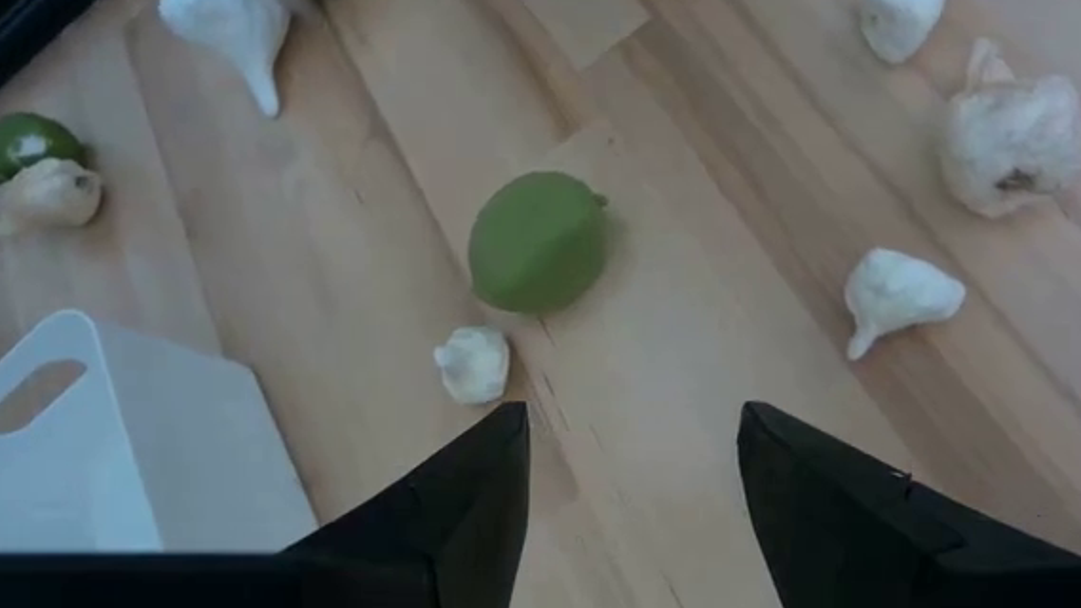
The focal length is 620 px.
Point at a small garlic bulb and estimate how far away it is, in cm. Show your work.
Pixel: (474, 361)
Edge pixels: (472, 325), (472, 403)
Span in the image = 403 - 325 = 78 px
Physical span ≈ 3.2 cm
Distance from the camera = focal length * physical span / span in the image = 620 * 3.2 / 78 = 25.4 cm
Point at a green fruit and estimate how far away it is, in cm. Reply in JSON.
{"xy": [534, 242], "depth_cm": 23.1}
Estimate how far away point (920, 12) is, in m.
0.218
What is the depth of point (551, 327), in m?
0.263
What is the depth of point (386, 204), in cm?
30.6
